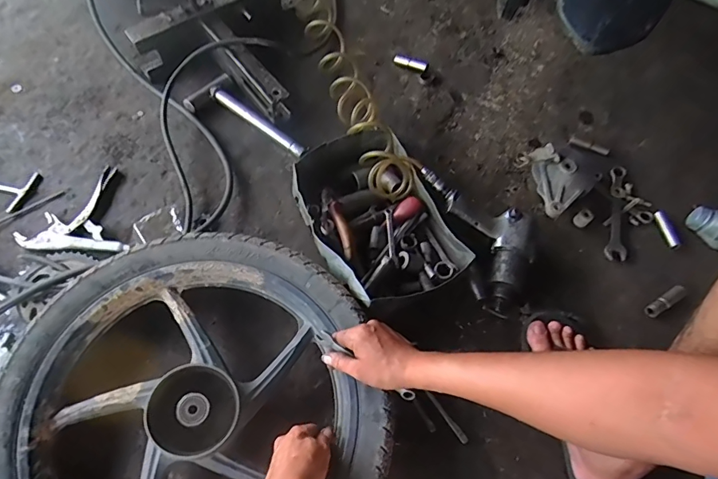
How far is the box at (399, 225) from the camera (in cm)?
78.6
